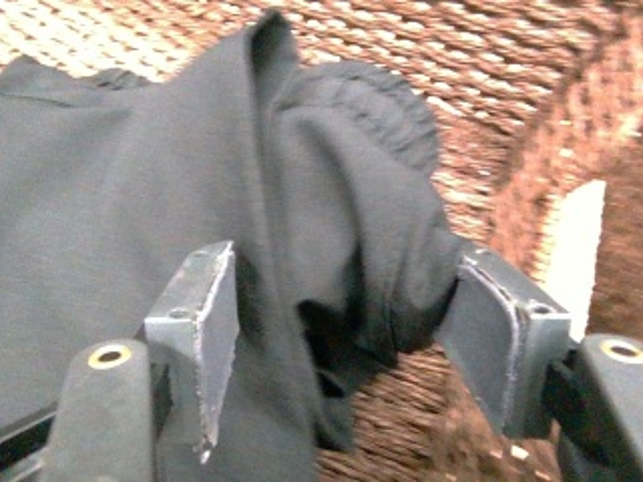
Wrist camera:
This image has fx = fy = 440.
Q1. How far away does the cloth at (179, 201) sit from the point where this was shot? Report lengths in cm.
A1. 11.3

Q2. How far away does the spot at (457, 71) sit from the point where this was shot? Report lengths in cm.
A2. 23.6

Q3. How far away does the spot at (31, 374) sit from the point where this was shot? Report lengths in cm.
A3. 10.3

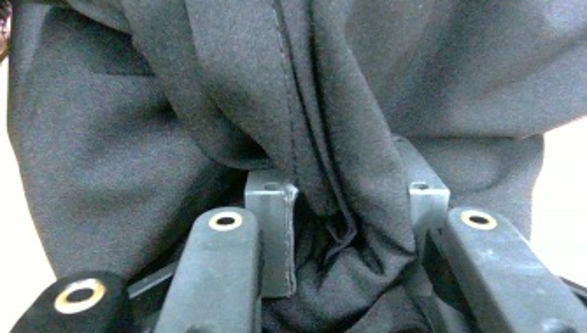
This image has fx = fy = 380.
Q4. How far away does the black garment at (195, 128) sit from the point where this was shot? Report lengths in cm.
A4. 8.2

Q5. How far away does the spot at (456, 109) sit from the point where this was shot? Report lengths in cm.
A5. 9.6

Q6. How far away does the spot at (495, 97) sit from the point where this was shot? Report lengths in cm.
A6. 9.4

